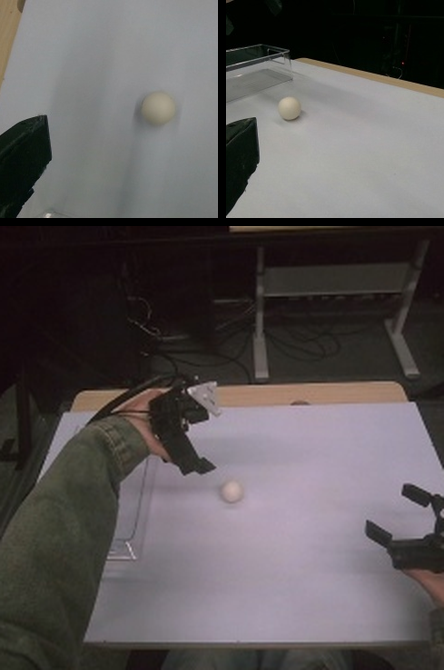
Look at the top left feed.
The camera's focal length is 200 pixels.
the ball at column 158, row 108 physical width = 1.6 inches.
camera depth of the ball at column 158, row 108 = 8.6 inches.
